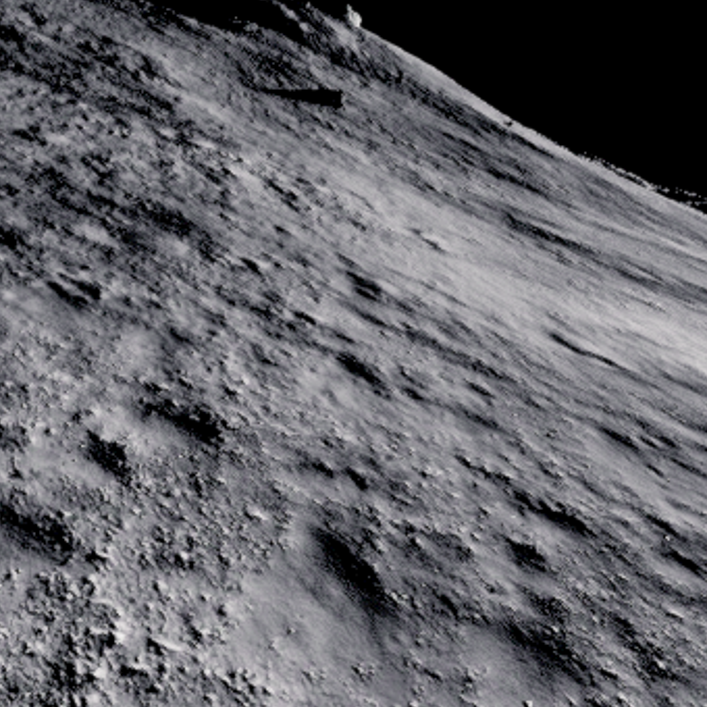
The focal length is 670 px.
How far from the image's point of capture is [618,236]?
39286mm

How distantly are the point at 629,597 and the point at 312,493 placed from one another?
128 inches

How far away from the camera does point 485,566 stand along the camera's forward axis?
6173 mm

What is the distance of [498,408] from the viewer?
976 centimetres

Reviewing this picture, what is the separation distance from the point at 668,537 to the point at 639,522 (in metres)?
0.36

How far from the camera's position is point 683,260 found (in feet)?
125

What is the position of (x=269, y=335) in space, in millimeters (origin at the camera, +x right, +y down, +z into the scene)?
(-1201, -263, 10024)

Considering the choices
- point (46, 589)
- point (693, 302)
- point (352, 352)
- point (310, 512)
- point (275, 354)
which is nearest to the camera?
point (46, 589)

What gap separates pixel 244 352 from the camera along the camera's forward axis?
9193 millimetres

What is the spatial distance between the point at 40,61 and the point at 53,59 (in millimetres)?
1127

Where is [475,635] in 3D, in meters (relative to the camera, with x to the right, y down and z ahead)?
(1.01, 2.29, 5.35)

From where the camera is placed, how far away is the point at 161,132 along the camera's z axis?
23.9 meters

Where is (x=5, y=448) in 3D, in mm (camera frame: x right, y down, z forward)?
(-2925, 803, 5971)

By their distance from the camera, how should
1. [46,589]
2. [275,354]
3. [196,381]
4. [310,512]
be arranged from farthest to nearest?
1. [275,354]
2. [196,381]
3. [310,512]
4. [46,589]

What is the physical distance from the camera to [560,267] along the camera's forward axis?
79.9 feet

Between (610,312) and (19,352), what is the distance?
1625 cm

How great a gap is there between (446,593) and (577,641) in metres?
1.19

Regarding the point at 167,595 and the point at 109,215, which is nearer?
the point at 167,595

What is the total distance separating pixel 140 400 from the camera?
7.26m

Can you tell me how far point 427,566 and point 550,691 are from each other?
1444mm

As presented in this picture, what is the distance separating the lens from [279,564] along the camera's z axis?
218 inches

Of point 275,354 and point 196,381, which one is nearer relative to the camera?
point 196,381
